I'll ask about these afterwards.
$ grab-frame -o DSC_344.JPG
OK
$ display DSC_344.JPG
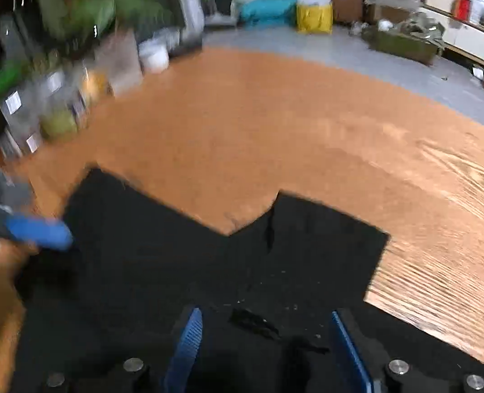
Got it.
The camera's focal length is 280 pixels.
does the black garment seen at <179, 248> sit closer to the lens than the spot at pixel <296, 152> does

Yes.

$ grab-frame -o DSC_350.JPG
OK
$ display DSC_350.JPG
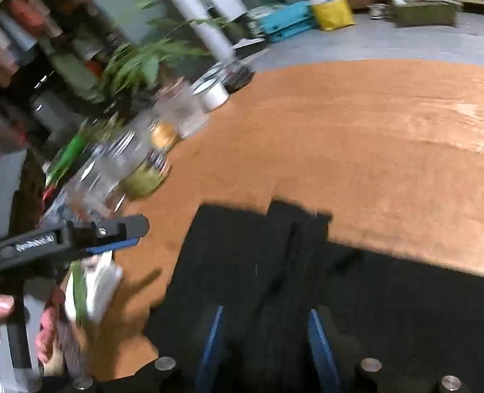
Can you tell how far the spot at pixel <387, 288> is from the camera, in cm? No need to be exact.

19 centimetres.

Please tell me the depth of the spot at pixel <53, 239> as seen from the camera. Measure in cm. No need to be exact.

15 centimetres.

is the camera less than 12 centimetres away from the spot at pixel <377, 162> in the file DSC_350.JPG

No.

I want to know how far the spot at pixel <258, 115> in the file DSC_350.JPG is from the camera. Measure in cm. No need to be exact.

47 centimetres.

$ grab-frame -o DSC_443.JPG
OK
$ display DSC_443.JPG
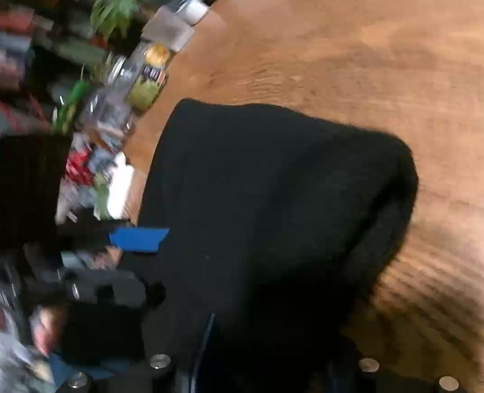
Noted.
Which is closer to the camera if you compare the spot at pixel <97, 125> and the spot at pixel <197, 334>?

The spot at pixel <197, 334>.

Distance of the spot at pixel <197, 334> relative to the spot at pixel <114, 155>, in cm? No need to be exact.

59 centimetres.

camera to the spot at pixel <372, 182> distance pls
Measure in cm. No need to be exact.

10 centimetres.

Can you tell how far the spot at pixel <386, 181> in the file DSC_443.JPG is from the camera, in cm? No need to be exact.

10 centimetres.

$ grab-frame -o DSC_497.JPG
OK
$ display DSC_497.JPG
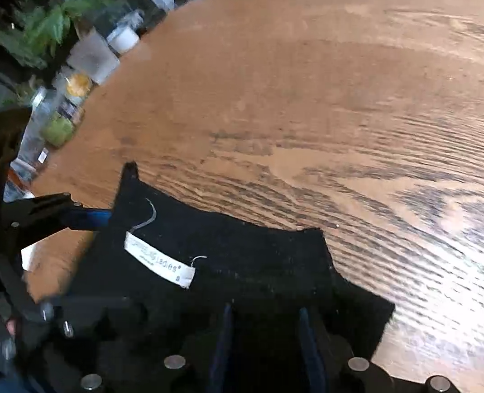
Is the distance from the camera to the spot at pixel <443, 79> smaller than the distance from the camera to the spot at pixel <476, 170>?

No.

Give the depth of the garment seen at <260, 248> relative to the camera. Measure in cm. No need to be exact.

22 centimetres.

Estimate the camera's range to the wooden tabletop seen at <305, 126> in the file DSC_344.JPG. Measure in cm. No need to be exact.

31 centimetres.

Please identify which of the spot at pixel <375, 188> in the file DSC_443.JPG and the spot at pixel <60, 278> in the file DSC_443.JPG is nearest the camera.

The spot at pixel <375, 188> in the file DSC_443.JPG.

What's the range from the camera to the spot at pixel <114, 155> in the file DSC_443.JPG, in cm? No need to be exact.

59 centimetres.

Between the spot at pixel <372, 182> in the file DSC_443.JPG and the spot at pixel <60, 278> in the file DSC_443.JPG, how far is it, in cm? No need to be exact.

15 centimetres.

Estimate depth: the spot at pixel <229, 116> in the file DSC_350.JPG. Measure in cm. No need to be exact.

52 centimetres.

